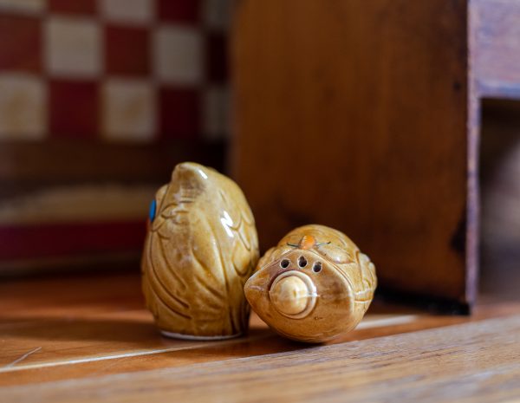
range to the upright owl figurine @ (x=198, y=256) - 46 centimetres
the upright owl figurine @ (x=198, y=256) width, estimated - 6 centimetres
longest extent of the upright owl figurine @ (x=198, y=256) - 8 centimetres
